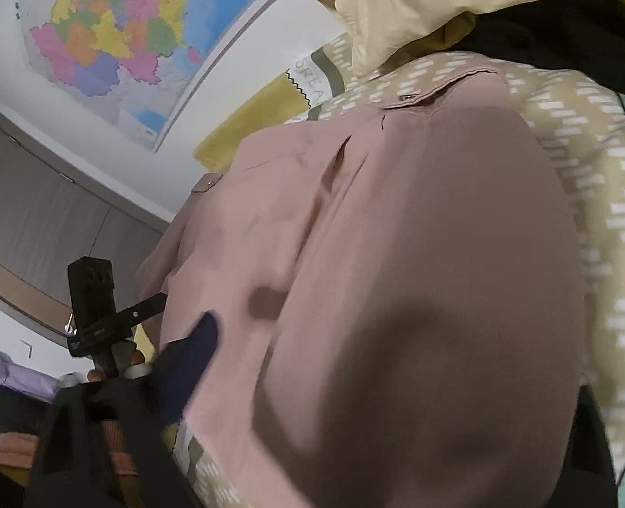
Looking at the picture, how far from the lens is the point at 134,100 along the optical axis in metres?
0.505

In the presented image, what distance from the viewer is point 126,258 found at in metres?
1.250

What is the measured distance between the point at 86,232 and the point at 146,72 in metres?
1.139

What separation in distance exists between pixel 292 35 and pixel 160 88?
0.350 meters

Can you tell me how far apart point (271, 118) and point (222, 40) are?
16.5cm

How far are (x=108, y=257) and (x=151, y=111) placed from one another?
1007 mm

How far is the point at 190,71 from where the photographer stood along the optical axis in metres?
0.393

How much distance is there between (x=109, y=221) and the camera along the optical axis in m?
1.197

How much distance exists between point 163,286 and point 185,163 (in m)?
0.629

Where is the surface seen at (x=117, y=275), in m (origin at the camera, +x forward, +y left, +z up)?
(1.214, 1.039, -0.130)

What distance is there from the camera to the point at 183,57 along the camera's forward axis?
357 mm

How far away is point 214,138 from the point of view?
1.811ft

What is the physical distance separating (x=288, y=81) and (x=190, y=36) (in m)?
0.190

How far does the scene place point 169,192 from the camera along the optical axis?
1.077 m

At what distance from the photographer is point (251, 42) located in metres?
0.309

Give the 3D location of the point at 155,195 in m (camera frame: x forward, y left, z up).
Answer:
(1.198, 0.782, 0.281)

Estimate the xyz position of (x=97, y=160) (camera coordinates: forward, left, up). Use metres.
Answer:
(0.997, 1.052, 0.434)

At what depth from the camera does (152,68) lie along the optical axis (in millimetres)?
393
